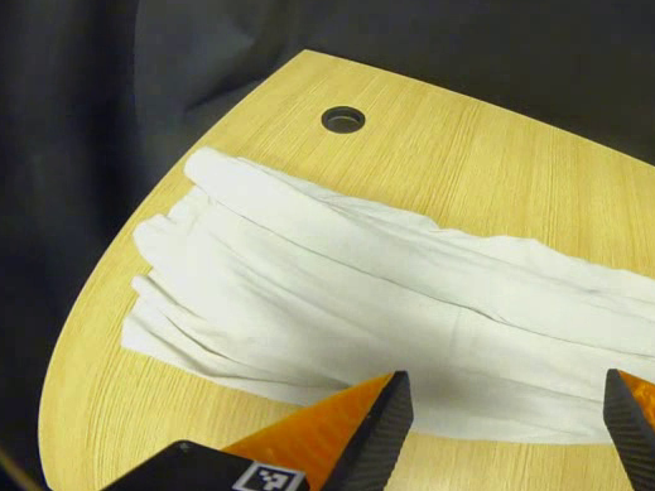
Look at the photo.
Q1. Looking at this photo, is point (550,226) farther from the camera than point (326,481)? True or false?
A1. true

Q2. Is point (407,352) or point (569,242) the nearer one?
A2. point (407,352)

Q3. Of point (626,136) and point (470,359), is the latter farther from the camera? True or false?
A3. false

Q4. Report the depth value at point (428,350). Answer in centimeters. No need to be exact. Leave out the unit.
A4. 34

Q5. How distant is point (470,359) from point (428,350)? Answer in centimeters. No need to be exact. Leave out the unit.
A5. 4

